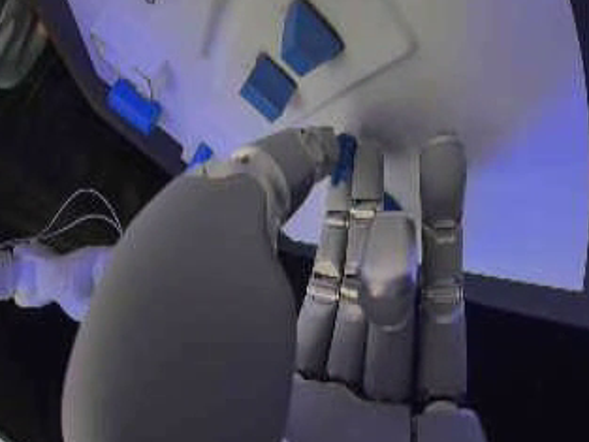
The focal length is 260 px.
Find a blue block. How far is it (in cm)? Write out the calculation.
Position in the image: (309, 40)
Edges: (285, 16), (323, 61)
Size in the image = √((323 - 285)² + (61 - 16)²) = 59 px
Actual size ≈ 1.9 cm
Distance = focal length × actual size / size in the image = 260 × 1.9 / 59 = 8.4 cm
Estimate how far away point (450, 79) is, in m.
0.075
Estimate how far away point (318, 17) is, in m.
0.079
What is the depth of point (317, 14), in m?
0.079
